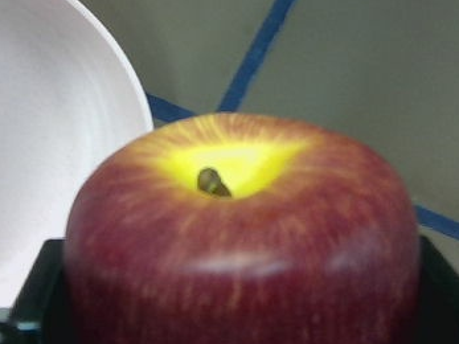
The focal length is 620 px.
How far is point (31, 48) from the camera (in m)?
0.266
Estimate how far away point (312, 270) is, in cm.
10.5
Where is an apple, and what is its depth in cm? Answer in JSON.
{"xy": [241, 246], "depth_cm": 10.6}
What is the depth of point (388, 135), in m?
0.325
